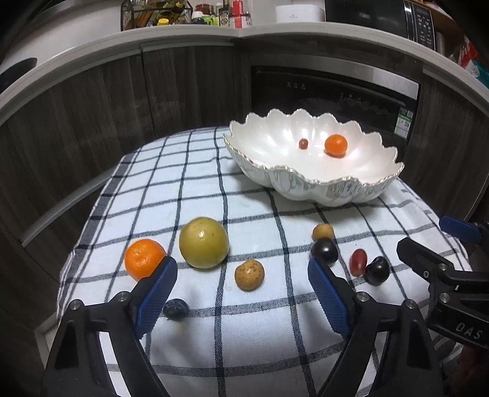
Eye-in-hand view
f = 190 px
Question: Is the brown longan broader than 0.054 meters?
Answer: no

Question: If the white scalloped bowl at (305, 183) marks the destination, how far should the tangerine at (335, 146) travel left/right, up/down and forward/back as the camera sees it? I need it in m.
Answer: 0.113 to the left, 0.092 down, 0.131 back

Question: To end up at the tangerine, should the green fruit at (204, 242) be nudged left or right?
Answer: right

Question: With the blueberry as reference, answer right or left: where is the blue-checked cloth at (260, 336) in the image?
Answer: right

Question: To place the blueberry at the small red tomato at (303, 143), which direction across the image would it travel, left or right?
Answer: right

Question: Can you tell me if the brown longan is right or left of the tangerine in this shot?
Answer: left

